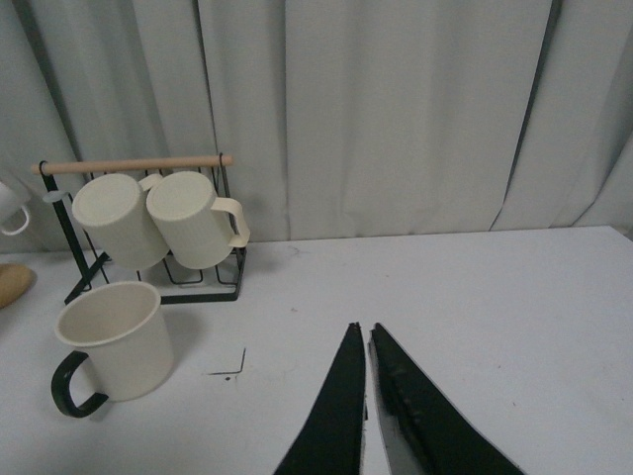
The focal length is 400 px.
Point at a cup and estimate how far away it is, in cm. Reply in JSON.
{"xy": [113, 326], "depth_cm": 42.8}
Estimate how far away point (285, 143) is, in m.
0.544
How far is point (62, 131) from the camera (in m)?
0.526
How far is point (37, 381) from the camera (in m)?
0.415
